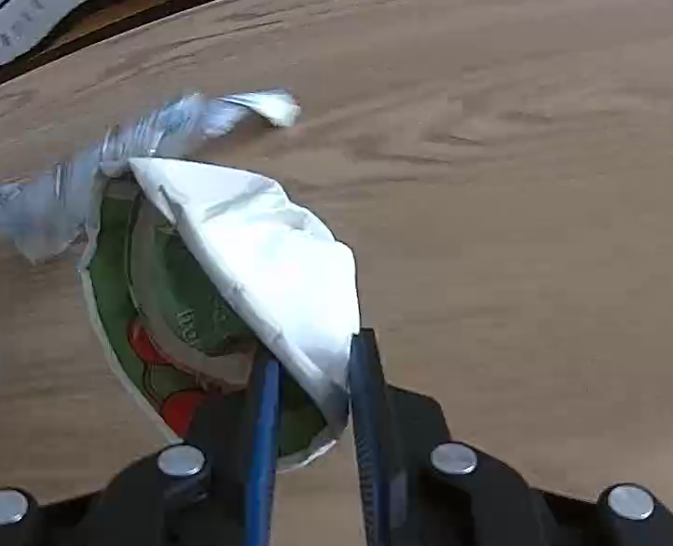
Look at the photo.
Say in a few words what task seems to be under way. Gripping a crumpled item
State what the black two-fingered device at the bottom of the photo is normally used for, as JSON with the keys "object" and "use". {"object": "gripper", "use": "grasping and moving objects"}
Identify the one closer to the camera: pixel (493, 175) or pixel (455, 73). Pixel (493, 175)
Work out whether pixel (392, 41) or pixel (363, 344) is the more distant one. Pixel (392, 41)
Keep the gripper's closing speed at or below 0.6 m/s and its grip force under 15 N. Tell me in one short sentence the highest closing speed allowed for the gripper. The highest closing speed allowed is 0.6 m/s.
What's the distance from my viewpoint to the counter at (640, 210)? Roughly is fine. Around 206 millimetres
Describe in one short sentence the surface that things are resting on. They are resting on a light brown surface with a wood grain pattern.
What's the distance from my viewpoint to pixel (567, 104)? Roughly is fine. Around 248 millimetres
